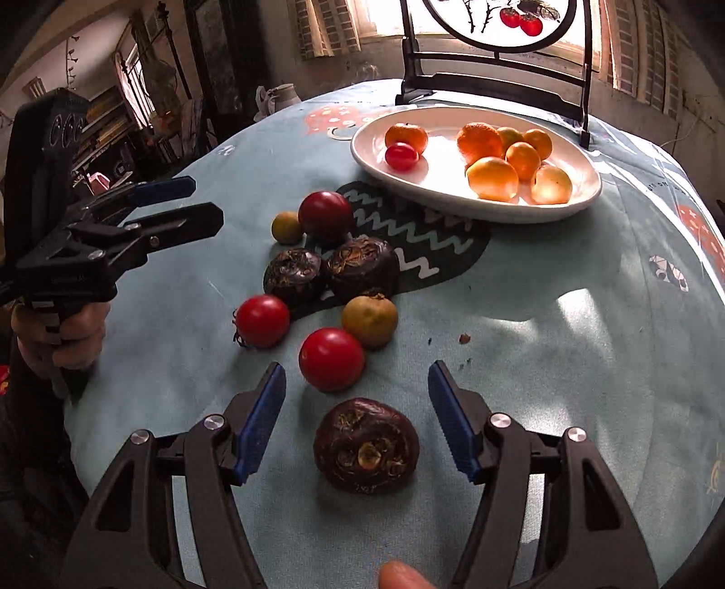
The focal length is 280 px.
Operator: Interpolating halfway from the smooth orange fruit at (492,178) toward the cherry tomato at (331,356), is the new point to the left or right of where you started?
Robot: Left
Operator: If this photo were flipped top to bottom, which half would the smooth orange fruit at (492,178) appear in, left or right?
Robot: Right
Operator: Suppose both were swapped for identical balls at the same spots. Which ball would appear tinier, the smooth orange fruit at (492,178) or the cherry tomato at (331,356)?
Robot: The smooth orange fruit
